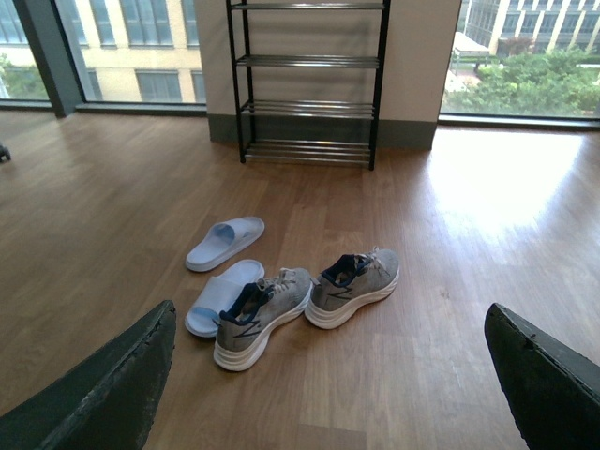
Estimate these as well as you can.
the point at 442,304/the point at 61,42 closer to camera ... the point at 442,304
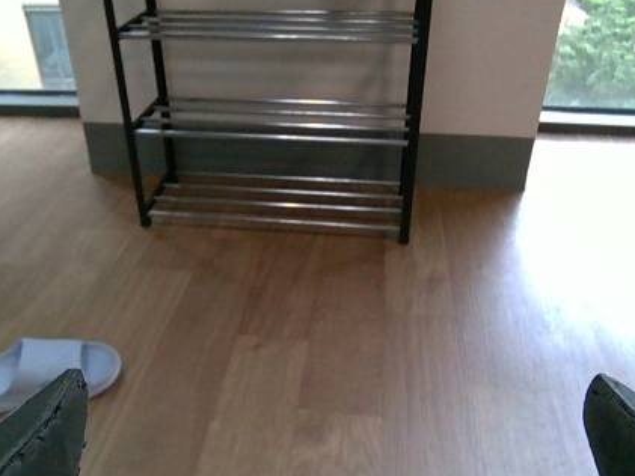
the point at 0,271/the point at 82,73 closer to camera ... the point at 0,271
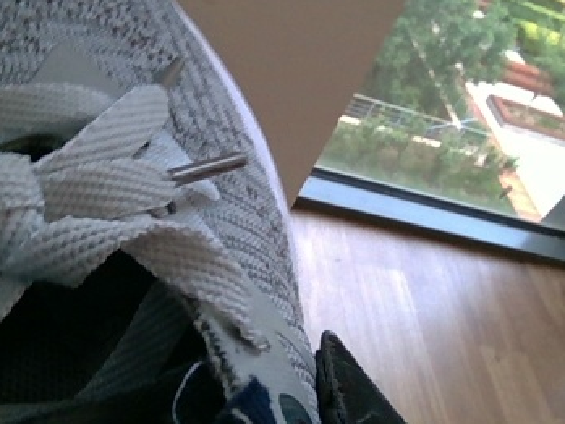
the point at 395,282/the point at 151,46 closer to camera ... the point at 151,46
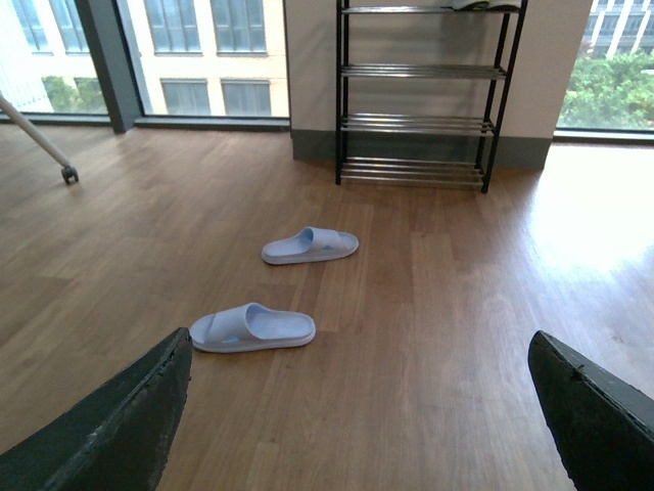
the point at 428,282/the point at 414,224 closer to camera ... the point at 428,282
